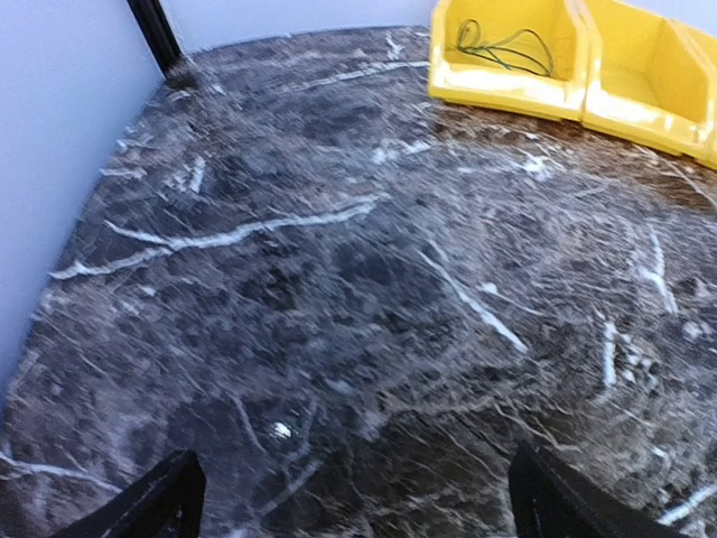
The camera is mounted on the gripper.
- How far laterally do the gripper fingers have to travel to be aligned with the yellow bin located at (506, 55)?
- Right 15.5 centimetres.
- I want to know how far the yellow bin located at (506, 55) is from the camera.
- Around 32.4 centimetres.
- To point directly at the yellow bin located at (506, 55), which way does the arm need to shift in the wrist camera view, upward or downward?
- Up.
